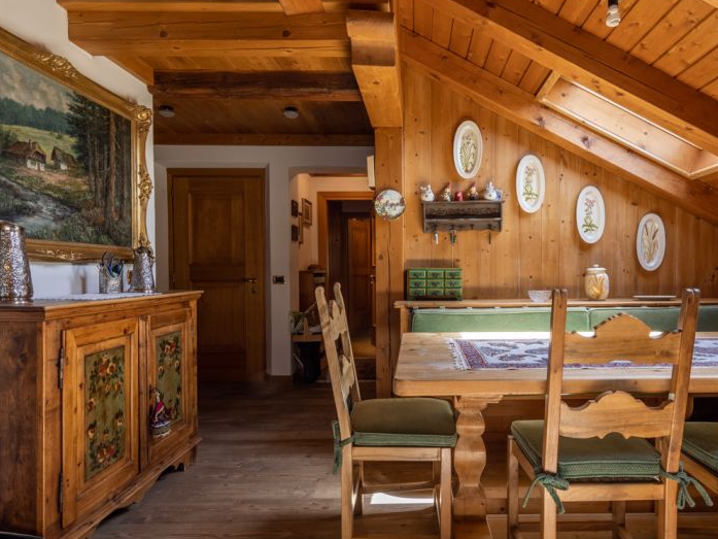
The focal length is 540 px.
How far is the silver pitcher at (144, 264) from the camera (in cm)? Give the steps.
Edges: (142, 242), (144, 294)
True span ≈ 26.2 cm
Apparent span = √((144 - 142)² + (294 - 242)²) = 52 px
Depth = focal length · true span / apparent span = 540 · 26.2 / 52 = 272.1 cm
